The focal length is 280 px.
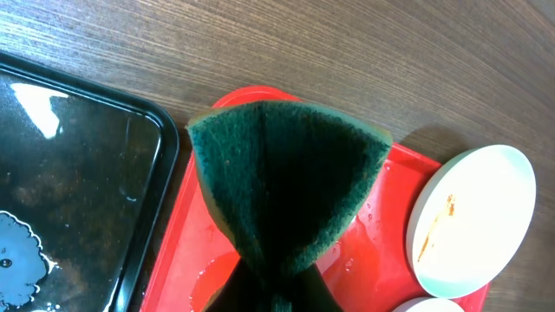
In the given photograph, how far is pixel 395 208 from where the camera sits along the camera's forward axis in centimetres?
30.1

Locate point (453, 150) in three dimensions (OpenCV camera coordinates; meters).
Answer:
(0.205, -0.007, 0.329)

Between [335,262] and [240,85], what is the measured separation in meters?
0.191

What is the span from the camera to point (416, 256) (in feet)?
1.030

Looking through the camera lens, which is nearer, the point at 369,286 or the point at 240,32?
the point at 240,32

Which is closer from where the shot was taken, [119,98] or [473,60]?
[119,98]

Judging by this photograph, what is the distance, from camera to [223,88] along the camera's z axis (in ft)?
0.719

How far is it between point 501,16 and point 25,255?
1.686 feet

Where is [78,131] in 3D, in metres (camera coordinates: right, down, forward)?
(-0.132, -0.017, 0.183)

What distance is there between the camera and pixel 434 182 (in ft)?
0.943

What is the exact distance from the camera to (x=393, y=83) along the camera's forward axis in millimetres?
282

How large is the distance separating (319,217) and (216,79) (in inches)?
6.79

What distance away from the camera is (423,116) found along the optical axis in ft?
0.996

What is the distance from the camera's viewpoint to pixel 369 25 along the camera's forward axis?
0.866 feet

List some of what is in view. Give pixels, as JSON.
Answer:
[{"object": "green sponge", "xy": [286, 191]}]

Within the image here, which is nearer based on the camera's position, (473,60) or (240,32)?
(240,32)

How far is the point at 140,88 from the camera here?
19.7 centimetres

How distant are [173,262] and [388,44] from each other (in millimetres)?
275
